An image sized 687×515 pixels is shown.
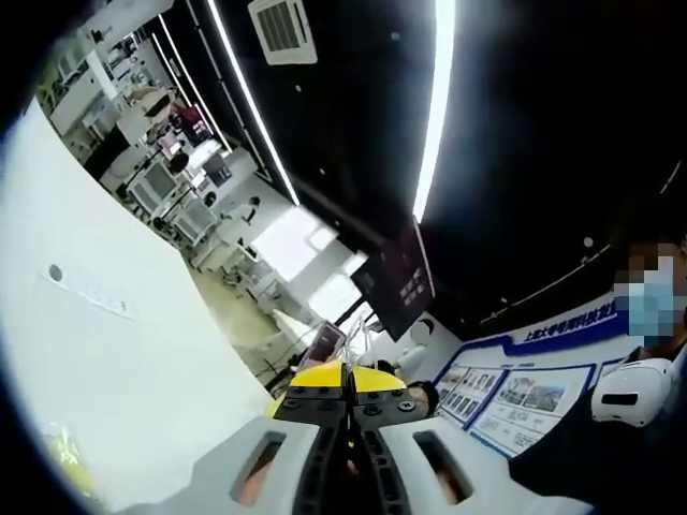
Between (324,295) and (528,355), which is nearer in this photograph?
(528,355)

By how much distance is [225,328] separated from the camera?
2.471m

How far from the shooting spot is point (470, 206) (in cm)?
217.6

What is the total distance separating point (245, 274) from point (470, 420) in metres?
4.466

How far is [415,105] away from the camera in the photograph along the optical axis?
1.753 m

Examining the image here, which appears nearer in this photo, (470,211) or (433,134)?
(433,134)

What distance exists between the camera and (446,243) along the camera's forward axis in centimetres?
291.0

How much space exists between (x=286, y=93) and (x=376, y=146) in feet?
5.533

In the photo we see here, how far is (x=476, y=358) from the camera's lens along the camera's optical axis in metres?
2.863

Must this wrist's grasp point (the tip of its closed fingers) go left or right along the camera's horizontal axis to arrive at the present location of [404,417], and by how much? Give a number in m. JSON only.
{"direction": "right", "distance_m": 0.022}

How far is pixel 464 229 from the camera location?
8.118 feet

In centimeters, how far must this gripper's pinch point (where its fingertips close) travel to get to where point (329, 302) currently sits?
479.4

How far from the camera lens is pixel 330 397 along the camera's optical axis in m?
0.075

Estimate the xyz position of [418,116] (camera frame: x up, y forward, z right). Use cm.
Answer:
(138.8, 184.1, 69.3)

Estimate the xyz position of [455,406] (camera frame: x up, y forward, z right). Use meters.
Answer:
(-1.877, 2.186, 1.369)

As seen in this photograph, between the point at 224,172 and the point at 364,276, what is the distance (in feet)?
11.194

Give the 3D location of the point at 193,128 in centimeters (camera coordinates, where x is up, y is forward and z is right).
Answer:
(174.8, 216.4, -207.2)

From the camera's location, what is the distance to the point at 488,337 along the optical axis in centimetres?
302.7

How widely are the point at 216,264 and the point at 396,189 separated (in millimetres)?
3255

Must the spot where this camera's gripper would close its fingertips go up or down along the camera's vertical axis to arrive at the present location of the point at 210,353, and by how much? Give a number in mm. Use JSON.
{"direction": "down", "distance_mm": 247}

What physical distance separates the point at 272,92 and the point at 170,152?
1863 millimetres

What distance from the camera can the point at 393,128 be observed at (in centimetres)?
217.2

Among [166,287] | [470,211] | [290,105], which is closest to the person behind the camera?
[166,287]

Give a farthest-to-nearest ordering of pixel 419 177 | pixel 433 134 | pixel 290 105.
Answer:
pixel 290 105 → pixel 419 177 → pixel 433 134

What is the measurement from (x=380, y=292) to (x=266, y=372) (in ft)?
7.464

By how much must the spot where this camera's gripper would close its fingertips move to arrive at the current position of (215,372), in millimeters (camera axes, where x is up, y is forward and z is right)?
(-276, 380, -373)
